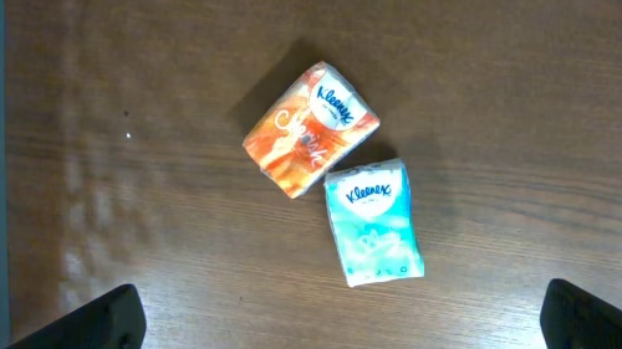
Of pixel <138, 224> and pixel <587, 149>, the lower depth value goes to pixel <587, 149>.
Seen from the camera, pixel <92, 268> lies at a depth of 32.9 centimetres.
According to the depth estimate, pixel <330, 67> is 24.8 centimetres from the camera.
